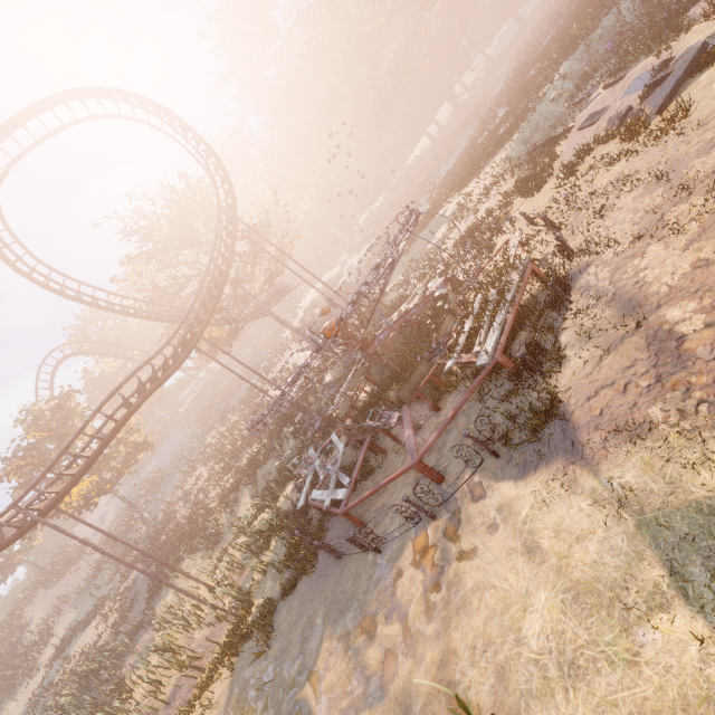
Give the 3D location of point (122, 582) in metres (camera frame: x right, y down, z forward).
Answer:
(-21.04, 20.14, 31.98)

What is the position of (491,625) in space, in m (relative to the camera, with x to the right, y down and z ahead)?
(1.99, 4.00, 5.34)

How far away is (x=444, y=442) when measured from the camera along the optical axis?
946 centimetres

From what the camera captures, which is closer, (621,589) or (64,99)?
(621,589)

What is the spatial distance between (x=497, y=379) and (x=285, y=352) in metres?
39.7

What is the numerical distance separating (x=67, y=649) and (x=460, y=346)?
43478mm

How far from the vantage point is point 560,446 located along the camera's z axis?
241 inches

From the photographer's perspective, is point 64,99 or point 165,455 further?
point 165,455

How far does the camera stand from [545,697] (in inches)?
167

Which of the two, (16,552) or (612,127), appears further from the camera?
(16,552)

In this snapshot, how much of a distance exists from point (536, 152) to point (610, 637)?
20.3 metres

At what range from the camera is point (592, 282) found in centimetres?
800

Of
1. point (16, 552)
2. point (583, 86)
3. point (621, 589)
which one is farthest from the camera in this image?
point (16, 552)

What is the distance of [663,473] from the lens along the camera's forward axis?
4.63m

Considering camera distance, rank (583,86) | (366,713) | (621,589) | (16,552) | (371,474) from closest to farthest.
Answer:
1. (621,589)
2. (366,713)
3. (371,474)
4. (583,86)
5. (16,552)

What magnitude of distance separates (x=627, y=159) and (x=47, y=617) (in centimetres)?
5984

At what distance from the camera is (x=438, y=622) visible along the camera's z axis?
6305mm

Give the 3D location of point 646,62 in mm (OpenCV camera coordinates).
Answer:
(11423, -11688, 14141)

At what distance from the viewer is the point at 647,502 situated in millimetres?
4531

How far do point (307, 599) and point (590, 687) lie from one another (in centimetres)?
845

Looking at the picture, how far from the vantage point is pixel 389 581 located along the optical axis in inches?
316

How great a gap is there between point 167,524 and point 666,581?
39716 millimetres

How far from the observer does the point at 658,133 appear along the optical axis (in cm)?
998
